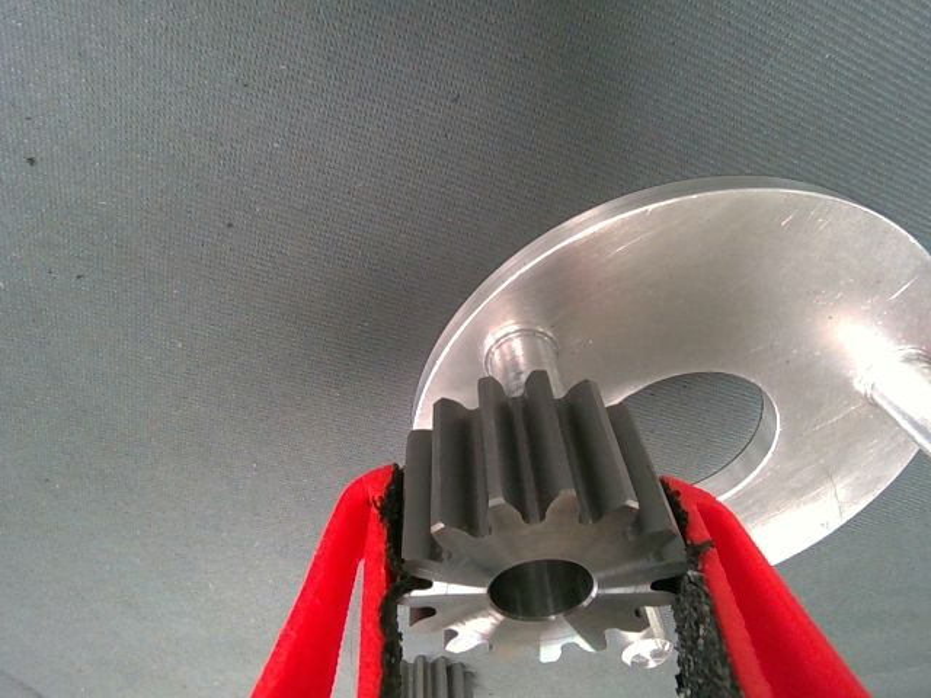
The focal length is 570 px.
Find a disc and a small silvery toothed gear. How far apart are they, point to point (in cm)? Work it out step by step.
Disc: at (771, 282), depth ≈ 11.7 cm
Small silvery toothed gear: at (544, 541), depth ≈ 7.5 cm
Offset across the image ≈ 6.6 cm
Depth offset = 11.7 - 7.5 = 4.2 cm
Distance = √(offset across the image² + depth offset²) = √(6.6² + 4.2²) = 7.8 cm
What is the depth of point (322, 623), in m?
0.066
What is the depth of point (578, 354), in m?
0.123
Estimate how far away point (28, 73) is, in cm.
9.1
